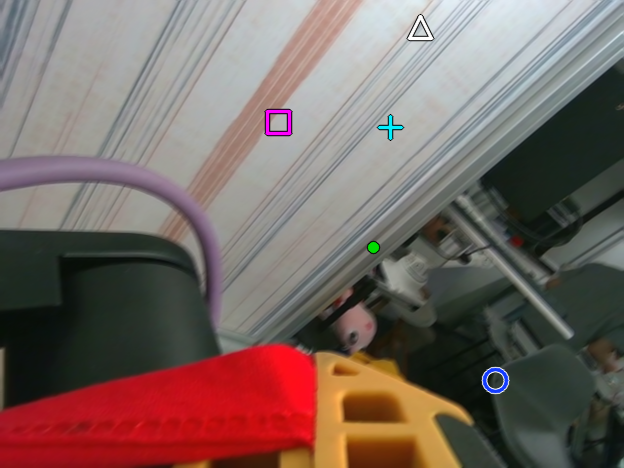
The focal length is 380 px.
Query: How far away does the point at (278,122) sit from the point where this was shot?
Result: 43.5 cm.
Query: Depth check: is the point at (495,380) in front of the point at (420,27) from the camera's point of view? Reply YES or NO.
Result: NO.
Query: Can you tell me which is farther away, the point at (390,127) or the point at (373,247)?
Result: The point at (373,247).
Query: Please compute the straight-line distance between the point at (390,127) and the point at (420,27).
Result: 11.1 cm.
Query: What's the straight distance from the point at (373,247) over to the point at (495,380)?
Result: 109.3 cm.
